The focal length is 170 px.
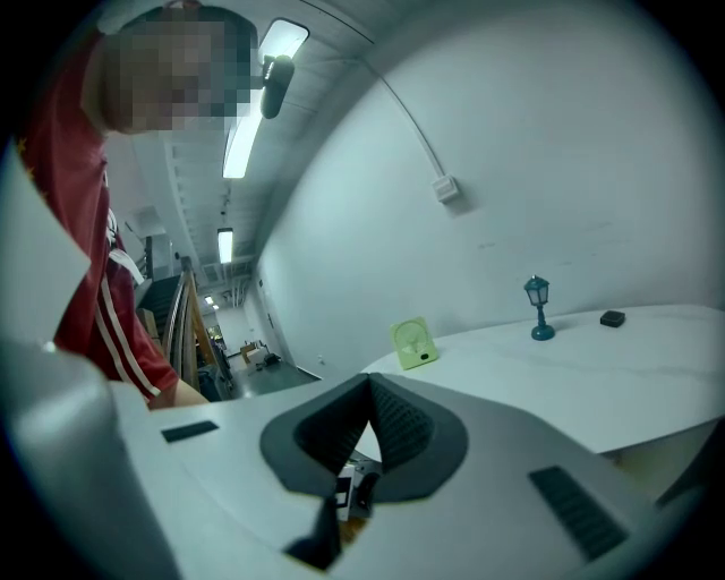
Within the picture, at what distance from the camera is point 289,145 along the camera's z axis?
1.31 metres

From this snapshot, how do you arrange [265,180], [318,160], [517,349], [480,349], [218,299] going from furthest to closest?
[218,299] > [265,180] > [318,160] > [480,349] > [517,349]

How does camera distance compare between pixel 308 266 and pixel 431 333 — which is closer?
pixel 431 333

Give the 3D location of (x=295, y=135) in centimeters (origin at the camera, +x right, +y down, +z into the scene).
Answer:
(-67.1, -142.1, 121.6)

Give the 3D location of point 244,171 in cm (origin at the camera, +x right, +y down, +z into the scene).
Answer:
(-97.9, -92.2, 103.5)

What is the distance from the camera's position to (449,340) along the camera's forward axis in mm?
648

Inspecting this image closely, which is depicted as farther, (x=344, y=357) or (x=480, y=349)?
(x=344, y=357)

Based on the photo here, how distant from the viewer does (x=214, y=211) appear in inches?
66.12

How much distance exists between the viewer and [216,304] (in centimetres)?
396.3

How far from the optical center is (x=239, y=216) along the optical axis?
2.06 metres

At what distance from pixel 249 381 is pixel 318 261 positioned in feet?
10.81

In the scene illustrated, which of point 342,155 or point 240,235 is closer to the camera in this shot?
point 342,155

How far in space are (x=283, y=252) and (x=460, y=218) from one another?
189.4 cm

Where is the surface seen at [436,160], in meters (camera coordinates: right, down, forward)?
(0.299, -0.542, 0.602)

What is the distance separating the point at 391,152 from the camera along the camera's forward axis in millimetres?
727

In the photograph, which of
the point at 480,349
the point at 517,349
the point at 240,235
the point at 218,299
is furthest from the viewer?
the point at 218,299

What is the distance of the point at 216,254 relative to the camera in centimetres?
269.4

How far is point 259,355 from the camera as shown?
4314 millimetres

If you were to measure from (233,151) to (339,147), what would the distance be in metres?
0.75

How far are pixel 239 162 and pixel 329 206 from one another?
0.80 m

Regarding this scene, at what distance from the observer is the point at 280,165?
152.7cm

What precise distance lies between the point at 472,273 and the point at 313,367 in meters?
2.25

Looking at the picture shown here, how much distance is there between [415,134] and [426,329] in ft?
2.84
